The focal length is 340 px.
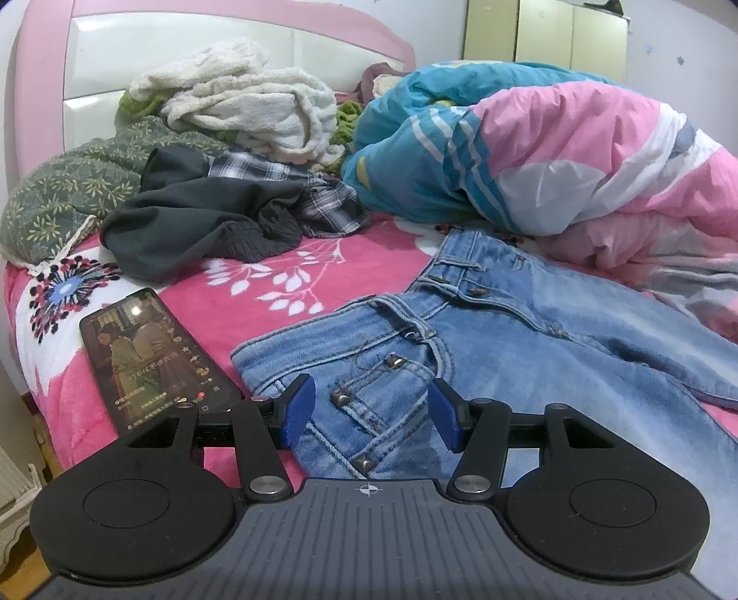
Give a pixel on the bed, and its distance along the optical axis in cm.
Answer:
[258,286], 28.6 cm

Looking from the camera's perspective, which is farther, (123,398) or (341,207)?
(341,207)

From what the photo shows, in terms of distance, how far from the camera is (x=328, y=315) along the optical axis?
0.714ft

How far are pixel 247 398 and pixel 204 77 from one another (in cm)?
58.8

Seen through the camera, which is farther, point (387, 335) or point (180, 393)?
point (387, 335)

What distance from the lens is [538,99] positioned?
30.8 cm

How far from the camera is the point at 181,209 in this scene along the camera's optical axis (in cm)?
28.8

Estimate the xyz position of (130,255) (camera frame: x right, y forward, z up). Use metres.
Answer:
(-0.214, 0.255, 0.044)

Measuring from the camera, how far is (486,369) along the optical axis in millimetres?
194

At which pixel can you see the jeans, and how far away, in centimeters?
(531, 341), 22.6 centimeters

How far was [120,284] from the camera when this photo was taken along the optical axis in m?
0.254

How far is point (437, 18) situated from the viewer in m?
1.360

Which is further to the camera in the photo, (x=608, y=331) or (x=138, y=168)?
(x=138, y=168)

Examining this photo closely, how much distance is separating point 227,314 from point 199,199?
14.9cm

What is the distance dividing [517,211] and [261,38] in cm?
79.2

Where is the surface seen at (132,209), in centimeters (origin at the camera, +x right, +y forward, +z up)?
(-22.9, 26.7, 9.1)

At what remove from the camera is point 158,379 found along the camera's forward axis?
0.570ft

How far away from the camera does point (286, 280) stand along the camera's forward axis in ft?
0.971

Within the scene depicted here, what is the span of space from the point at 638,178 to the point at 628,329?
0.673ft
